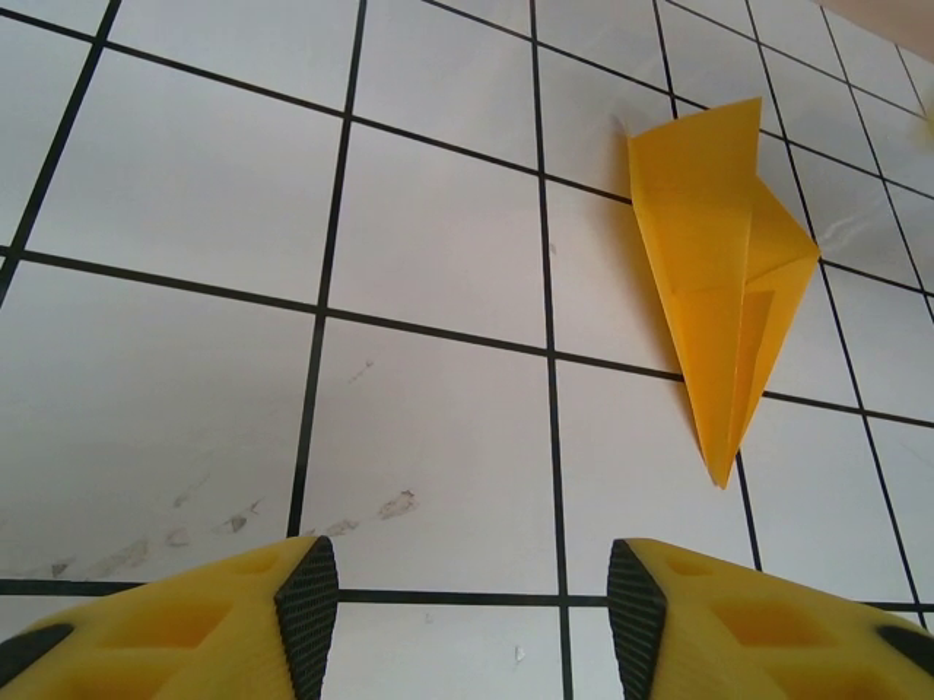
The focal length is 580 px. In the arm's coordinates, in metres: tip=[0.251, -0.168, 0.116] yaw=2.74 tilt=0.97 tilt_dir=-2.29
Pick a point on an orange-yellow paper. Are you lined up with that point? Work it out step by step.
Orange-yellow paper: at (731, 258)
Going straight down, the gripper lands at: (333, 592)
Offset right in the picture ~ 0.159 m
Offset up in the picture ~ 0.142 m
Picture right, in the arm's axes = (cos(yaw), sin(yaw)) = (cos(2.74), sin(2.74)) = (-0.920, 0.391)
Picture up, in the arm's axes = (-sin(yaw), cos(yaw)) = (-0.391, -0.920)
Move = offset right * picture right + offset up * picture up = 0.159 * (-0.920, 0.391) + 0.142 * (-0.391, -0.920) = (-0.202, -0.068) m
Target = tip + move = (0.251, -0.168) + (-0.202, -0.068) = (0.049, -0.236) m
Length of the move = sqrt((-0.202)**2 + (-0.068)**2) = 0.213 m
Lined up (within 0.02 m)? 0.213 >= 0.02, so no
